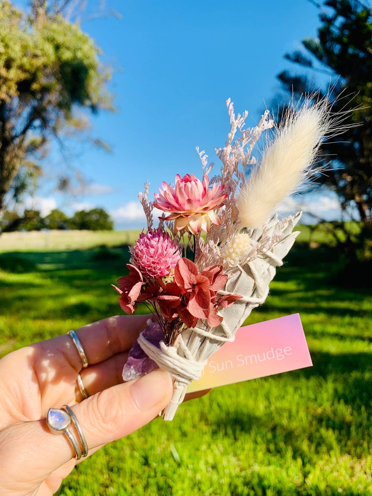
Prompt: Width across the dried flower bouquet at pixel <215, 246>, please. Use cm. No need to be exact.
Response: Roughly 6 centimetres

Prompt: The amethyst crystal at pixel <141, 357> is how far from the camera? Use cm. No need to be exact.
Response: Roughly 19 centimetres

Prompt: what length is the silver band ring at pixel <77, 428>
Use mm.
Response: Roughly 20 millimetres

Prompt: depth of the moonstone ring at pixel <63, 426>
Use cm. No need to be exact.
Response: Roughly 16 centimetres

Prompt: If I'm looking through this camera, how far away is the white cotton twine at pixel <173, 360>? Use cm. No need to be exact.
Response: Roughly 17 centimetres

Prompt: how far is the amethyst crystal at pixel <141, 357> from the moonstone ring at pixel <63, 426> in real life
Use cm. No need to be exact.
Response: Roughly 4 centimetres

